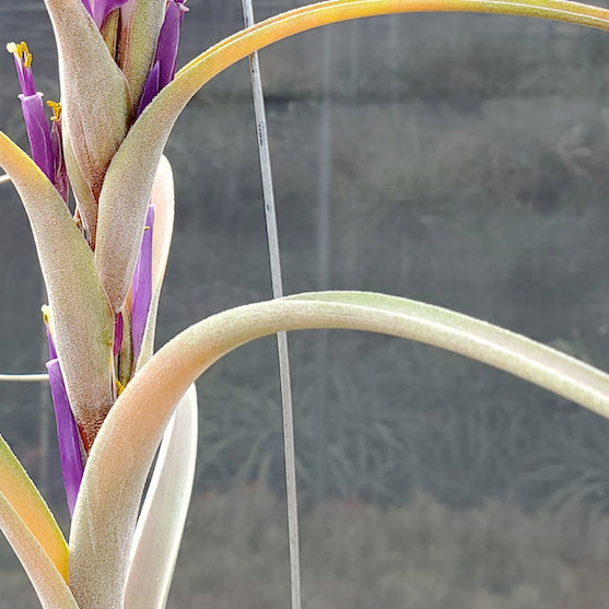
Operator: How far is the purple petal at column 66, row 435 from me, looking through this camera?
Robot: 32.1 cm
